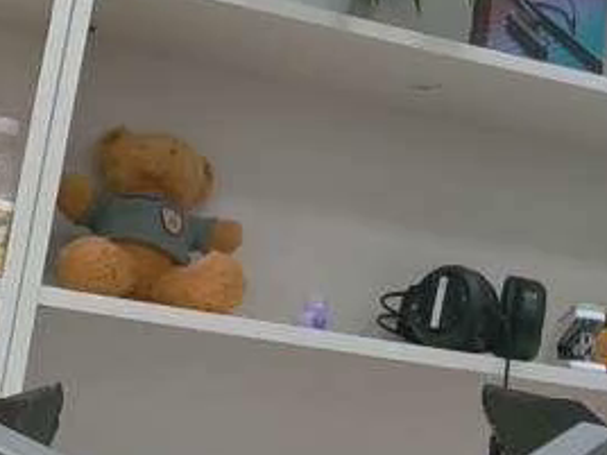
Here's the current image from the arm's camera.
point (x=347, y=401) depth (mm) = 1181
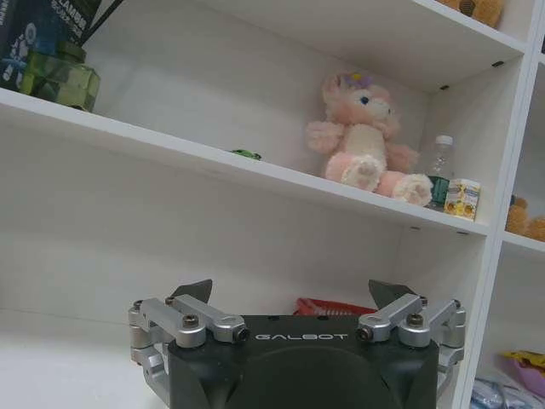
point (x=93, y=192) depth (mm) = 642
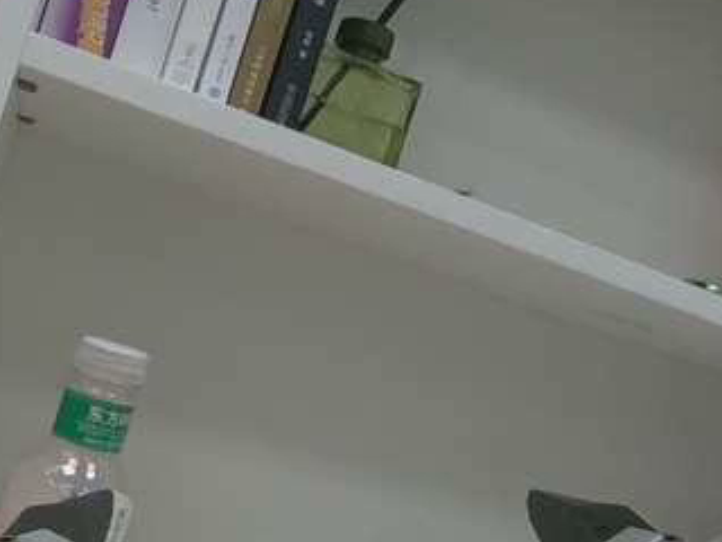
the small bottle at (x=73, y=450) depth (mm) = 469
